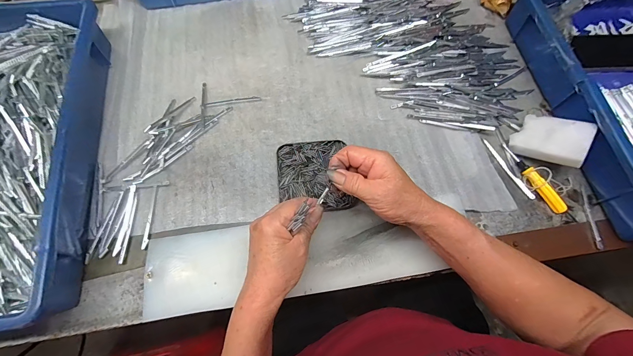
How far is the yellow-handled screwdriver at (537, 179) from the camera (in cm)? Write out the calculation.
Opposite edges: (503, 142), (564, 213)
Physical size across the view ≈ 13.0 cm
Size in the image = √((564 − 503)² + (213 − 142)²) = 94 px
Focal length ≈ 290 px
Depth = focal length × physical size / size in the image = 290 × 13.0 / 94 = 40.1 cm
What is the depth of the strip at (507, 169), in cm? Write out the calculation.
Opposite edges: (481, 138), (533, 199)
Physical size across the view ≈ 11.6 cm
Size in the image = √((533 − 481)² + (199 − 138)²) = 80 px
Depth = focal length × physical size / size in the image = 290 × 11.6 / 80 = 42.0 cm
